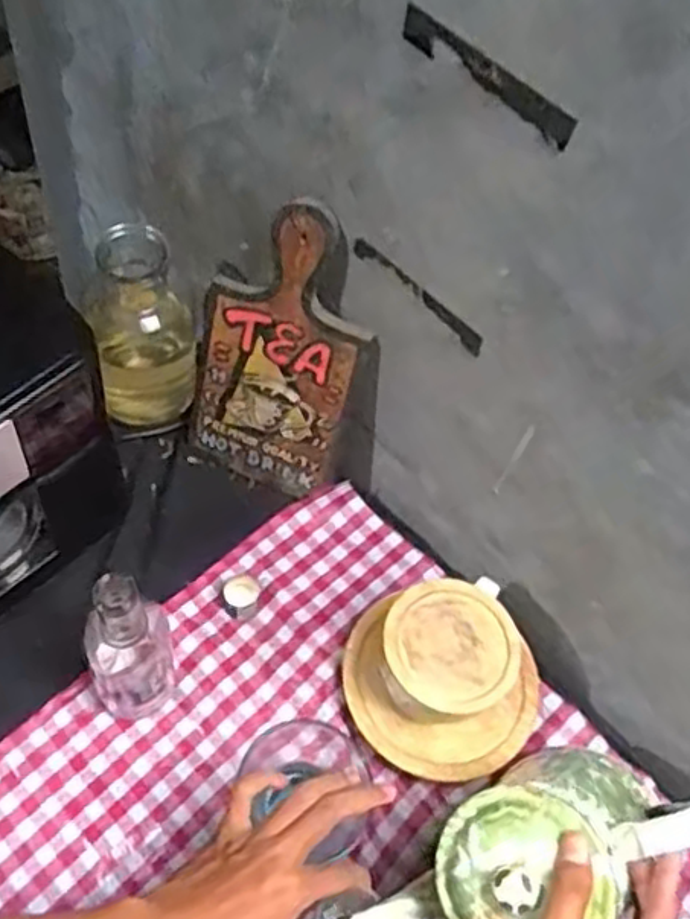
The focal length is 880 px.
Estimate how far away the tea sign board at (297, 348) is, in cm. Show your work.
Opposite edges: (304, 198), (285, 494)
Physical size ≈ 25.3 cm
Size in the image = √((304 - 285)² + (494 - 198)²) = 297 px
Depth = focal length × physical size / size in the image = 880 × 25.3 / 297 = 75.0 cm
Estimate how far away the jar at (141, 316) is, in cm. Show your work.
Opposite edges: (120, 224), (163, 431)
Physical size ≈ 19.5 cm
Size in the image = √((163 - 120)² + (431 - 224)²) = 211 px
Depth = focal length × physical size / size in the image = 880 × 19.5 / 211 = 81.3 cm
